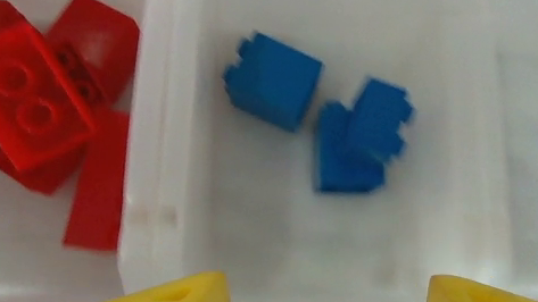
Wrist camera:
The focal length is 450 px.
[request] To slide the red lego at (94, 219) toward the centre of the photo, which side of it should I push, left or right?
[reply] Left
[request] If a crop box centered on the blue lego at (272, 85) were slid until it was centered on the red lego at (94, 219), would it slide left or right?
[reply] Left
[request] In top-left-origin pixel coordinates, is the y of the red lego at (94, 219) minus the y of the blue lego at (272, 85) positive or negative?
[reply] Positive
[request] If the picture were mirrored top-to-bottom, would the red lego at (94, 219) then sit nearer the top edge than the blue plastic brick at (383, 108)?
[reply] Yes
